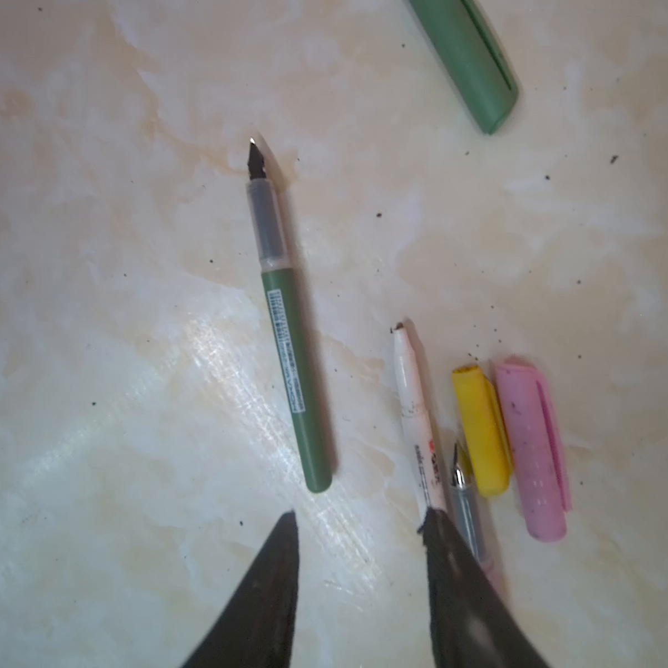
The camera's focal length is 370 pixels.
If you had to point to where the yellow cap @ <475, 393> is, would you point right or left of centre?
Right
Pushing it toward the image centre, which direction does the dark green cap @ <453, 21> go: right or left?
Left
Pushing the yellow cap @ <475, 393> from its left side in the image, would it travel toward the middle or the edge of the photo?
The edge
